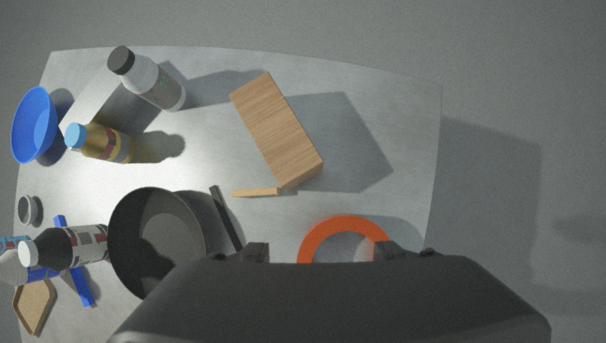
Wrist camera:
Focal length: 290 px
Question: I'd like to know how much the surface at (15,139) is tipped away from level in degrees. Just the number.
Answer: 62

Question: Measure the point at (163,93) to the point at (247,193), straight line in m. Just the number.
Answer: 0.163

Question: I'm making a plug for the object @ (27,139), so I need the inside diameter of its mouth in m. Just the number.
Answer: 0.138

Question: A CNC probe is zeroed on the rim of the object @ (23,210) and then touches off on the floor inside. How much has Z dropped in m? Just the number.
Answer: 0.023

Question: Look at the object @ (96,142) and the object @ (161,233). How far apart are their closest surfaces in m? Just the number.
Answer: 0.056

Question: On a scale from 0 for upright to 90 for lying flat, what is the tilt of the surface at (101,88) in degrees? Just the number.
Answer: 90

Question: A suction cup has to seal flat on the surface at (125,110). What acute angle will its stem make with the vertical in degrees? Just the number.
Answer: 90

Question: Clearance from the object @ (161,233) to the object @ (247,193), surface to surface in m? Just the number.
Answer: 0.047

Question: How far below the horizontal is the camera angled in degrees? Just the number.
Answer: 84

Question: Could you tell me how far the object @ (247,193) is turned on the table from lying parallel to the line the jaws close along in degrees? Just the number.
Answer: 4

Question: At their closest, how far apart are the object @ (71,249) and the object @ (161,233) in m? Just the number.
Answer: 0.019

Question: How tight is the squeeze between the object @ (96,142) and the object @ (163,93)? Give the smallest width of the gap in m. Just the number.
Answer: 0.063

